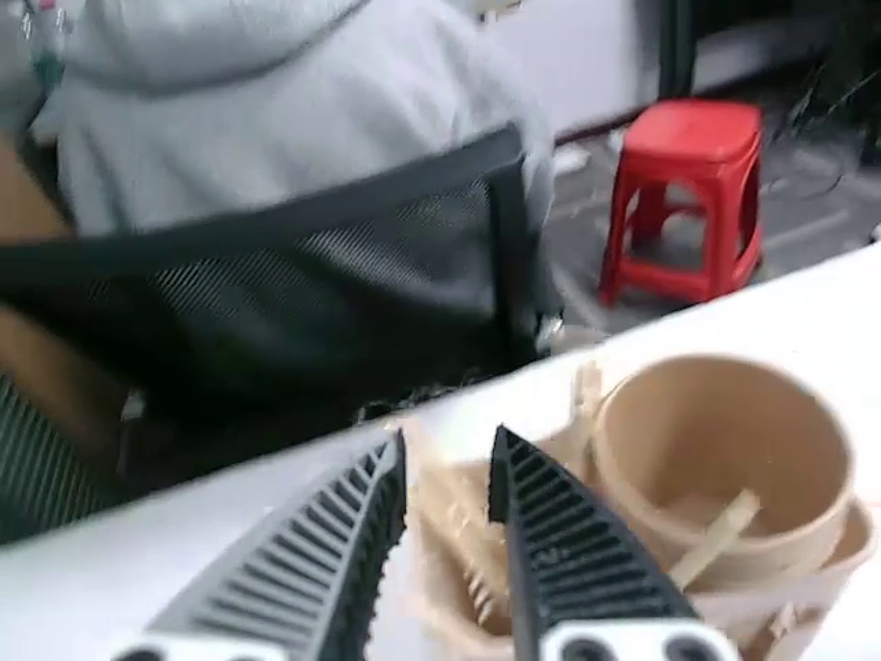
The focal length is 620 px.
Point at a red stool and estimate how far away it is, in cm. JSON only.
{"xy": [698, 145], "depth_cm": 142.6}
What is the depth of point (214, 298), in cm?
48.2
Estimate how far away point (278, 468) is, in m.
0.429
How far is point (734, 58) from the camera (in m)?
2.227
